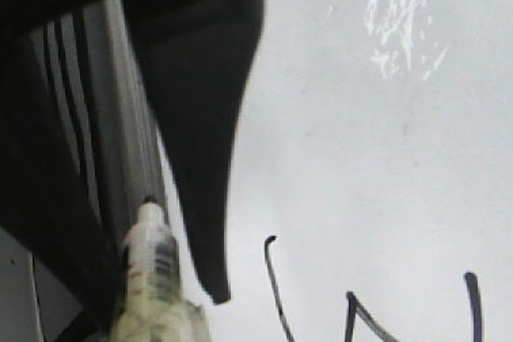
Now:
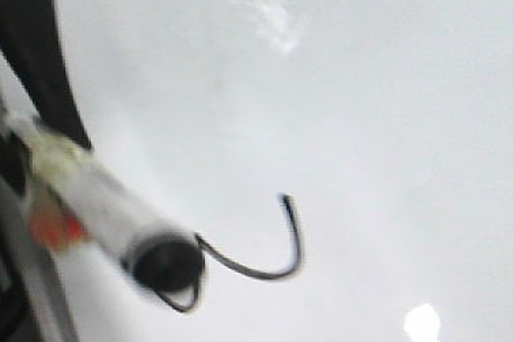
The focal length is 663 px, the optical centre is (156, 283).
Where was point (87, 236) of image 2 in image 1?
moved
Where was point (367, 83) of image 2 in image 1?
out of view
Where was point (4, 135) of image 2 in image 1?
moved
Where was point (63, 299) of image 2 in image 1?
hidden
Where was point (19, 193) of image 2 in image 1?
moved
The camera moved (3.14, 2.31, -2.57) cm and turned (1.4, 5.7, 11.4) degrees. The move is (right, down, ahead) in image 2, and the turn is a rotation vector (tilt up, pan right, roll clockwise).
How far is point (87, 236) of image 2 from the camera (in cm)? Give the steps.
Same point in image 1: it moved, so can't triangulate
Depth by eye ≈ 18.7 cm
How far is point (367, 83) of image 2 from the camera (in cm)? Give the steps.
Same point in image 1: out of view, so can't triangulate
Depth by eye ≈ 27.1 cm
